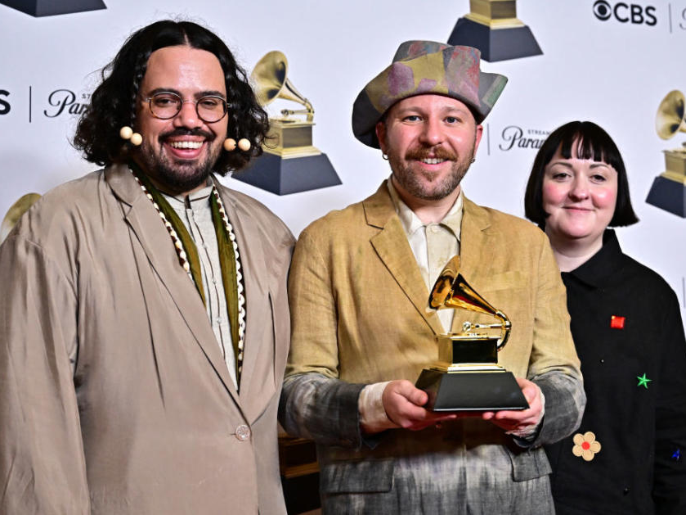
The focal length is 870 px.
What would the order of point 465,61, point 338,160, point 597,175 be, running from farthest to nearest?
point 338,160 > point 597,175 > point 465,61

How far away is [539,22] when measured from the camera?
148 inches

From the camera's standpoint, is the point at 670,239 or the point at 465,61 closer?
the point at 465,61

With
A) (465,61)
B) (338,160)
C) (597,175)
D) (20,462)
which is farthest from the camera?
(338,160)

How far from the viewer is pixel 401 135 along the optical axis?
2.22 meters

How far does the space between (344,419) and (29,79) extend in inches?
65.6

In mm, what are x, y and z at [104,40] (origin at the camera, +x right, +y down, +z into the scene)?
(-819, -744, 2994)

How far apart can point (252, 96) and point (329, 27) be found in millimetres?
1063

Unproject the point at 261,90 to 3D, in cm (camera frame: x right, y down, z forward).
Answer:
(-30, -62, 323)

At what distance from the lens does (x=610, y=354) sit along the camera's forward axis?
2.48 m

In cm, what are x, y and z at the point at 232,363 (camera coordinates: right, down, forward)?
(-25, 24, 201)

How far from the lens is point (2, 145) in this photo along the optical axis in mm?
2836

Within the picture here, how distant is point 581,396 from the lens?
2139 mm

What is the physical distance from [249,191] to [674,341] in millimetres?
1542

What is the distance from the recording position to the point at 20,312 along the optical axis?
1.80m

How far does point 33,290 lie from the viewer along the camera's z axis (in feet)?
5.97

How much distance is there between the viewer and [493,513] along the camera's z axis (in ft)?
6.66

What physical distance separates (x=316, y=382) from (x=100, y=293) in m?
0.55

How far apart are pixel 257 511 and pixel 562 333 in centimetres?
88

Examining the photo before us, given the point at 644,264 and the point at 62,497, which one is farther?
the point at 644,264

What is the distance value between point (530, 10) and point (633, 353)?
6.01 ft

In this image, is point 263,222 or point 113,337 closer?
point 113,337

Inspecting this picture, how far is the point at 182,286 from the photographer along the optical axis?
1957 mm
